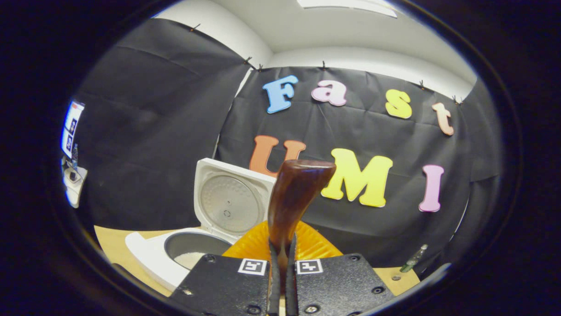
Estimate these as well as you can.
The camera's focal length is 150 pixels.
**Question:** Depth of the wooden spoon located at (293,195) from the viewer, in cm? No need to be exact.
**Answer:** About 8 cm from the camera.

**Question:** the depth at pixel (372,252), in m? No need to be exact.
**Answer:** Around 0.52 m.

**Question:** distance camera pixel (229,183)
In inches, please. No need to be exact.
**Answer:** Close to 14 in.

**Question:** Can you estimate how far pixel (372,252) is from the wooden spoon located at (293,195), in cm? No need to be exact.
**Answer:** roughly 86 cm

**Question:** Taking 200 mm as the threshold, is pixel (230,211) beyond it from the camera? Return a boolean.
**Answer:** true

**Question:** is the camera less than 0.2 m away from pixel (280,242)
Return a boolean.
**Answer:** true

